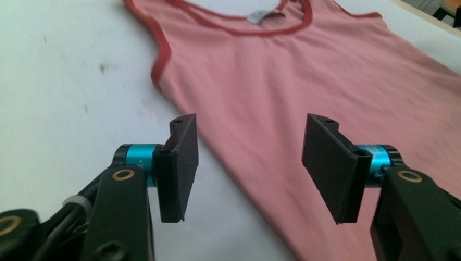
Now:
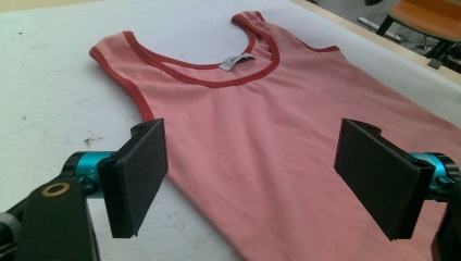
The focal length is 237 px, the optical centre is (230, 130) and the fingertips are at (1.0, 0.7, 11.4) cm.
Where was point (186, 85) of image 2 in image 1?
[209, 30]
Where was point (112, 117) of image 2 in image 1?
[130, 49]
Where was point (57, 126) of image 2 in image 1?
[74, 51]
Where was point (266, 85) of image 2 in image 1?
[295, 41]
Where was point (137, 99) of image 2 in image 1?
[156, 35]
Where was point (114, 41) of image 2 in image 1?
out of view
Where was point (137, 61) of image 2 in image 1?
[162, 2]
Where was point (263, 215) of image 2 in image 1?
[273, 157]
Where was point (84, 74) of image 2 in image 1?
[107, 8]
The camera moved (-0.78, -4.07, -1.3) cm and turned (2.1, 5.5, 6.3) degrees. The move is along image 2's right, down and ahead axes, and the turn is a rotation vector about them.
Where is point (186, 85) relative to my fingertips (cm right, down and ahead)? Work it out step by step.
In image 1: (209, 30)
Lens distortion: small
Corrected for the turn = (209, 30) rotated by (-2.1, -5.5, -6.3) degrees = (176, 43)
Parallax in y = 43 − 85 = -42 px
Pixels from centre = 43 − 130 = -87 px
Depth = (focal length × move down − pixels from centre × move ahead) / parallax = (237 × (-4.07) − (-87) × (-1.3)) / (-42) = (-964.59 − 113.1) / (-42) = -1077.69 / (-42) = 25.7 cm
Right of the camera = (x − centre x) × depth / focal length = (186 − 230) × 25.7 / 237 = -4.8 cm
Down from the camera = (y − centre y) × depth / focal length = (85 − 130) × 25.7 / 237 = -4.9 cm
Offset = (right, down, depth) − fingertips = (-4.8, -4.9, 25.7) − (1.0, 0.7, 11.4) = (-5.8, -5.6, 14.3) cm
Would closing now pinch that exact spot? no
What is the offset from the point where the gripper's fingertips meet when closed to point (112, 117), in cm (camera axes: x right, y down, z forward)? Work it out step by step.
In image 1: (130, 49)
Lens distortion: small
Corrected for the turn = (130, 49) rotated by (-2.1, -5.5, -6.3) degrees = (95, 68)
Parallax in y = 68 − 117 = -49 px
Pixels from centre = 68 − 130 = -62 px
Depth = (focal length × move down − pixels from centre × move ahead) / parallax = (237 × (-4.07) − (-62) × (-1.3)) / (-49) = (-964.59 − 80.6) / (-49) = -1045.19 / (-49) = 21.3 cm
Right of the camera ≈ -10.7 cm
Down from the camera ≈ -1.1 cm
Offset = (right, down, depth) − fingertips = (-10.7, -1.1, 21.3) − (1.0, 0.7, 11.4) = (-11.7, -1.8, 9.9) cm
Would closing now pinch that exact spot? no
